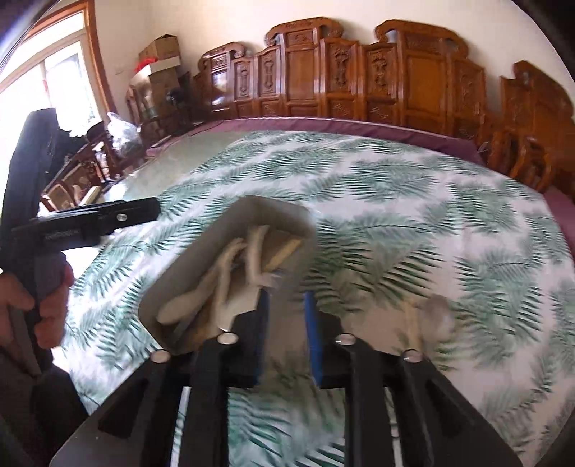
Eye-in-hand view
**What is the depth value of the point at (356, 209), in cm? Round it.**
approx. 33 cm

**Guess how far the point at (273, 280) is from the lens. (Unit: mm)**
approx. 246 mm

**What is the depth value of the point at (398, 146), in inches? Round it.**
approx. 19 in

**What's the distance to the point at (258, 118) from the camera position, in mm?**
approx. 1284 mm

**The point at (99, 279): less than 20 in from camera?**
yep

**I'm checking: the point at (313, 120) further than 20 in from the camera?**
yep

